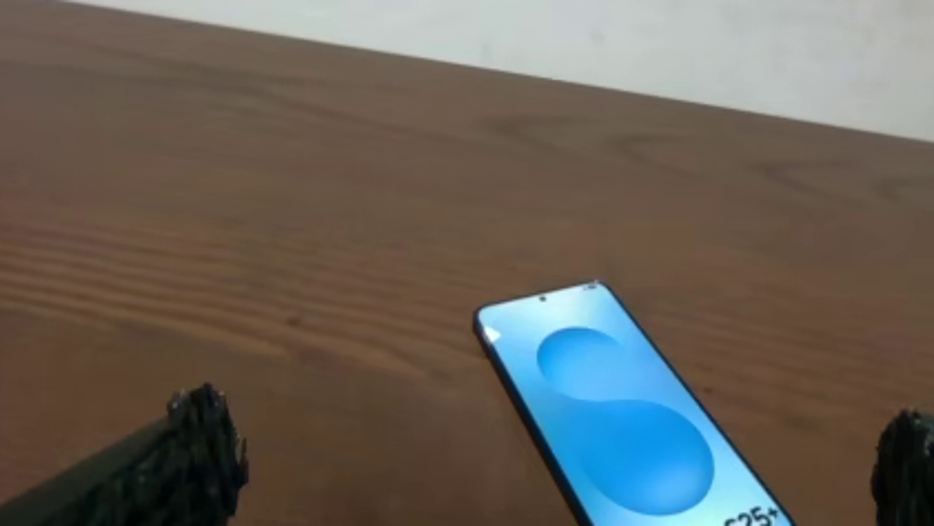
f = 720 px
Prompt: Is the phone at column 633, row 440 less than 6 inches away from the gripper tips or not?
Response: No

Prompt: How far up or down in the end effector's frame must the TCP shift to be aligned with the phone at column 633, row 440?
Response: 5.8 inches down

